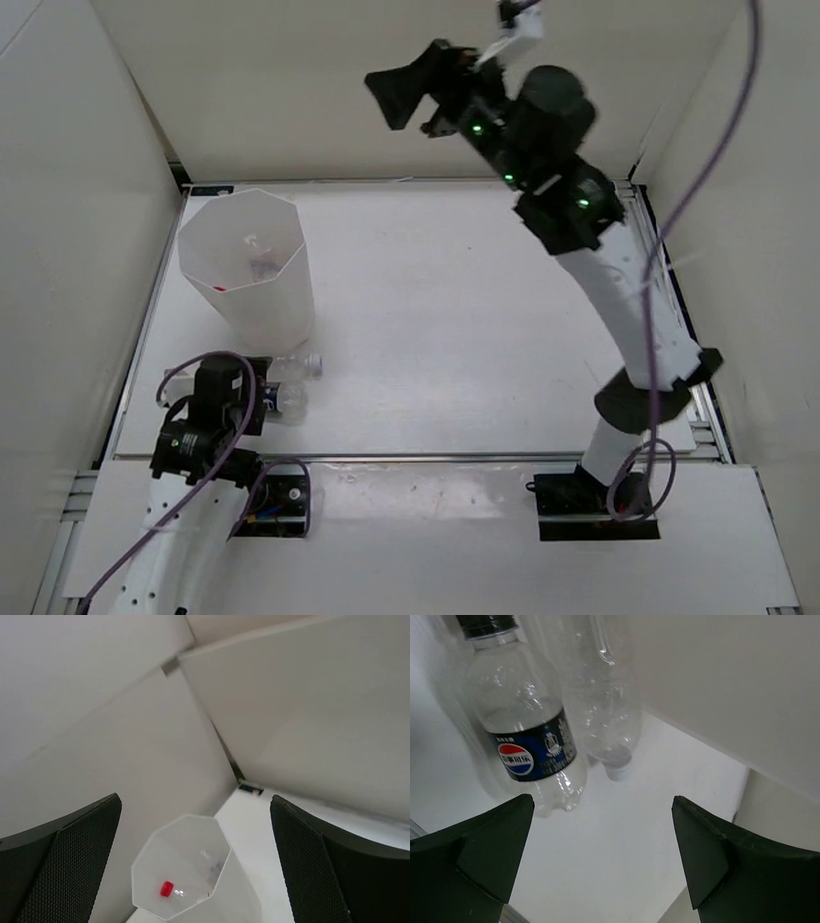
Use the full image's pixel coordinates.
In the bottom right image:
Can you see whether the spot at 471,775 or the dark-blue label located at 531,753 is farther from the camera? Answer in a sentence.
Between the spot at 471,775 and the dark-blue label located at 531,753, the object deeper in the scene is the spot at 471,775.

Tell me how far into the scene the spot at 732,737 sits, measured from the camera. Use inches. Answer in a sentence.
Measured from the camera, the spot at 732,737 is 6.9 inches away.

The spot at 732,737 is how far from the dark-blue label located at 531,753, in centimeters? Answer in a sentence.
The actual distance between the dark-blue label located at 531,753 and the spot at 732,737 is close to 14.0 centimeters.

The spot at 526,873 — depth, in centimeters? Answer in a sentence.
The depth of the spot at 526,873 is 29.3 centimeters.

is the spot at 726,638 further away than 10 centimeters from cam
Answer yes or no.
Yes

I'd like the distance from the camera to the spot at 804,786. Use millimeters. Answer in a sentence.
Relative to the camera, the spot at 804,786 sits at a depth of 154 millimeters.

